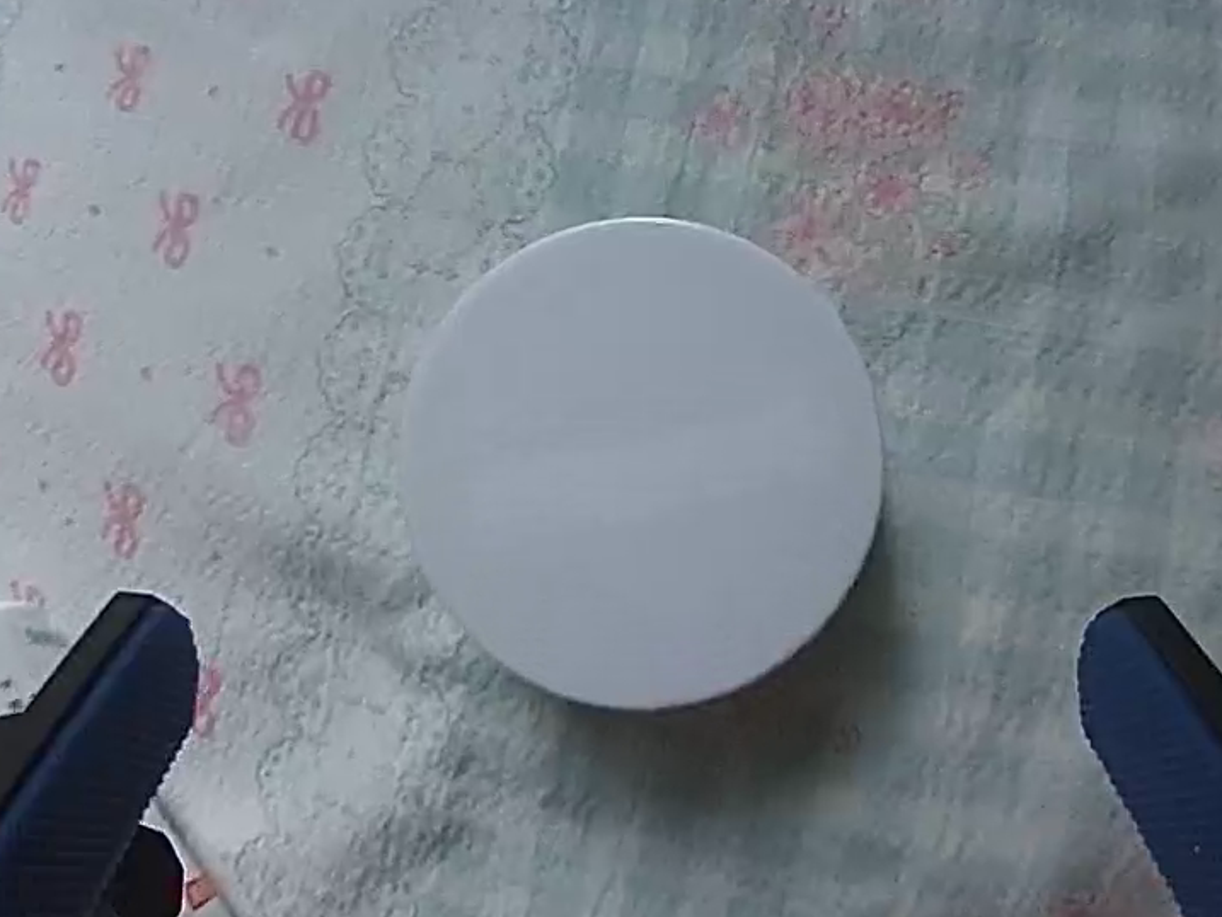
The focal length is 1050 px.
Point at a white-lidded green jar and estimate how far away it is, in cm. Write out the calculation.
Position in the image: (645, 459)
Endpoints: (640, 217), (640, 711)
Size in the image = 711 - 217 = 494 px
Physical size ~ 6.8 cm
Depth = focal length * physical size / size in the image = 1050 * 6.8 / 494 = 14.5 cm
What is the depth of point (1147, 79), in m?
0.17
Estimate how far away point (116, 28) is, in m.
0.21
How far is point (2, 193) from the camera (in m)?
0.21
